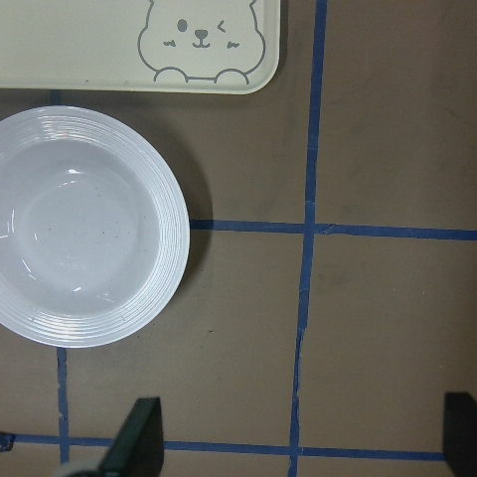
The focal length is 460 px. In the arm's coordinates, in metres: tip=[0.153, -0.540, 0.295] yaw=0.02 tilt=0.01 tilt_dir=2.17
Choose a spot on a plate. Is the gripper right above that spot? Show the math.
Plate: pixel (68, 216)
Where the gripper would land: (280, 266)
Error right in the picture ~ -0.204 m
Error up in the picture ~ 0.054 m
Picture right, in the arm's axes = (cos(yaw), sin(yaw)) = (cos(0.02), sin(0.02)) = (1.000, 0.020)
Picture up, in the arm's axes = (-sin(yaw), cos(yaw)) = (-0.020, 1.000)
Move = error right * picture right + error up * picture up = -0.204 * (1.000, 0.020) + 0.054 * (-0.020, 1.000) = (-0.205, 0.050) m
Target = tip + move = (0.153, -0.540) + (-0.205, 0.050) = (-0.052, -0.490) m
Length of the move = sqrt((-0.205)**2 + 0.050**2) = 0.211 m
Lined up (within 0.02 m)? 0.211 >= 0.02, so no
